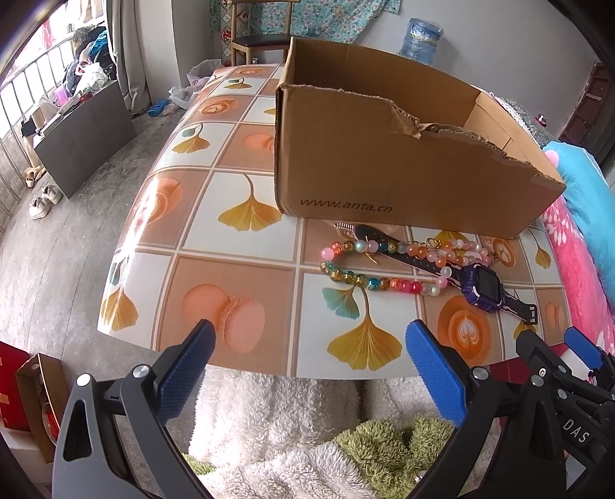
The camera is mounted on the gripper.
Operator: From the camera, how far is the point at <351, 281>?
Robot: About 167 mm.
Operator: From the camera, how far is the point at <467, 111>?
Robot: About 263 mm.
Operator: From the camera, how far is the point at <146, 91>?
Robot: About 1003 mm.
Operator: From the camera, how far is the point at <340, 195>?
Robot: About 170 mm.
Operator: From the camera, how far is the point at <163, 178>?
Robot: About 205 mm.
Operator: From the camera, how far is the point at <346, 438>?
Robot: About 147 mm.
